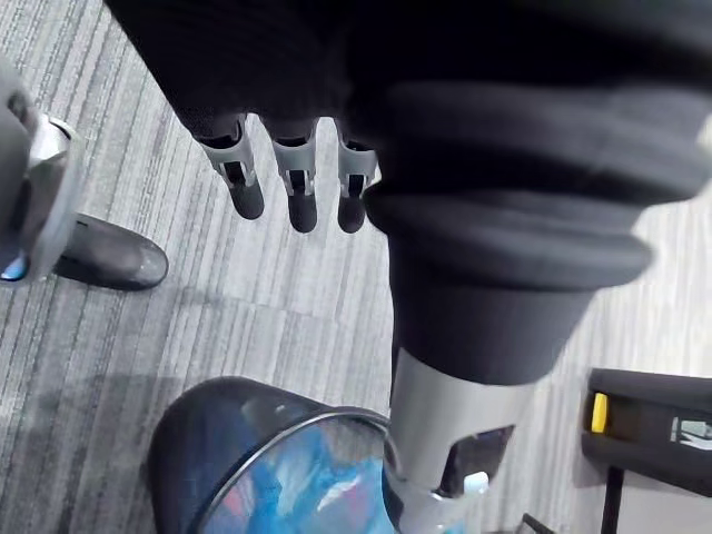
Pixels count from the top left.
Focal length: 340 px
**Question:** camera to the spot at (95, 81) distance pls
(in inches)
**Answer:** About 14.6 inches from the camera.

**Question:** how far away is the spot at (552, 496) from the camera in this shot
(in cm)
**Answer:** Its depth is about 90.9 centimetres.

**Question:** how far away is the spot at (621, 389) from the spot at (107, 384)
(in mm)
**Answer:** I'd say 1350 millimetres.

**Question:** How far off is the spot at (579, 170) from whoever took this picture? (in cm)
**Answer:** 4.7 centimetres.

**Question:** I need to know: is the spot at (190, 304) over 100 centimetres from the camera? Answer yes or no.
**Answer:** no

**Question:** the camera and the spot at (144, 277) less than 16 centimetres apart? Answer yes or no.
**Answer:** no

